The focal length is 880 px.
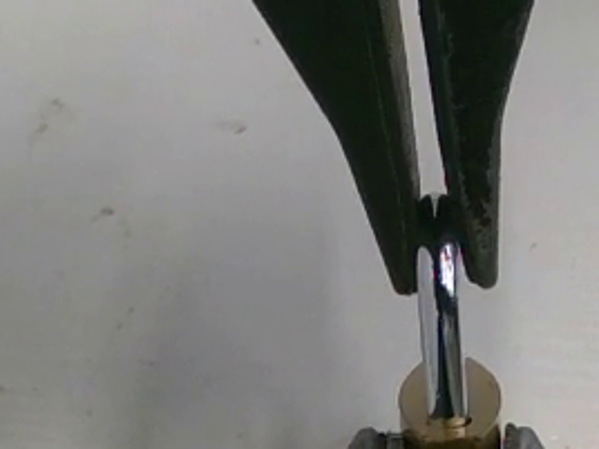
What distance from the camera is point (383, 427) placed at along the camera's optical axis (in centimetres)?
19.1

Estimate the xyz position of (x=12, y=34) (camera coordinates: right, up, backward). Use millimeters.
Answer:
(-81, 53, -280)

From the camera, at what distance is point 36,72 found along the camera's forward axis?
26.9 centimetres

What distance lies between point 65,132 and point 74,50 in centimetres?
3.3

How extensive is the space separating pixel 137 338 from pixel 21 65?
10.1 cm

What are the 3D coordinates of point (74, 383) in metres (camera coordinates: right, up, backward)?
(-0.049, -0.036, -0.203)

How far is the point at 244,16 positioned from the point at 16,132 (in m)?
0.076

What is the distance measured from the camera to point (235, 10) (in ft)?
0.933

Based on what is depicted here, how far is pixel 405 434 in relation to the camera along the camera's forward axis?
13.7 centimetres

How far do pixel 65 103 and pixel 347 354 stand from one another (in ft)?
0.367

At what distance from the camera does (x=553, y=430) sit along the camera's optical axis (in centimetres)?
18.7

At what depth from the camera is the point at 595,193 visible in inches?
9.14

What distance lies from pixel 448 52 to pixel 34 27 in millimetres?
199

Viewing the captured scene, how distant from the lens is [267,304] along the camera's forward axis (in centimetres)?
21.3

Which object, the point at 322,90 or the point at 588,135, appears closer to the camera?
the point at 322,90

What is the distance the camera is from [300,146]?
24.7 centimetres

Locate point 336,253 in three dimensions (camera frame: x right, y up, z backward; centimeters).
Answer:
(1.0, -0.8, -22.2)

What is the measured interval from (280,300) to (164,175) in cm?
5.1

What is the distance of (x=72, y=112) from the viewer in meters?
0.258
